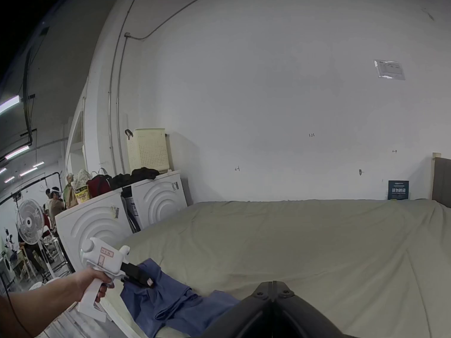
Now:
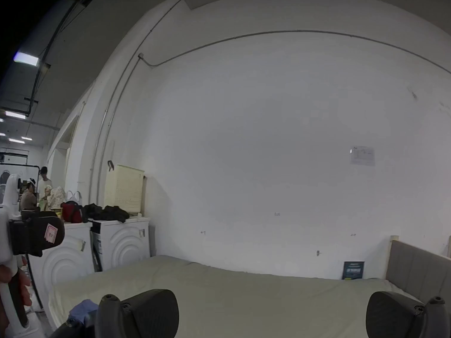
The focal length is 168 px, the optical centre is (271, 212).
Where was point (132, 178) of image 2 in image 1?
[154, 138]
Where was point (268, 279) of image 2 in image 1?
[311, 203]
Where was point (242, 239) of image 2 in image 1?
[279, 168]
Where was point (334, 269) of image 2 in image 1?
[379, 190]
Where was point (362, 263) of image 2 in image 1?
[406, 182]
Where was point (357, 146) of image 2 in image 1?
[382, 61]
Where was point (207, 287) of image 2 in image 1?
[250, 217]
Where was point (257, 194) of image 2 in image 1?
[287, 118]
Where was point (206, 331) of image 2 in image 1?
[254, 256]
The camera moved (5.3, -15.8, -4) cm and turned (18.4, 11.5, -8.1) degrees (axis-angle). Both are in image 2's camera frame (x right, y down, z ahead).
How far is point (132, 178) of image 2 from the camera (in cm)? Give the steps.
Same point in image 1: (154, 138)
Lens distortion: too large to triangulate
Depth ≈ 130.4 cm
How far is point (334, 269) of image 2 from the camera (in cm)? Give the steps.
Same point in image 1: (379, 190)
Lens distortion: too large to triangulate
Depth ≈ 124.9 cm
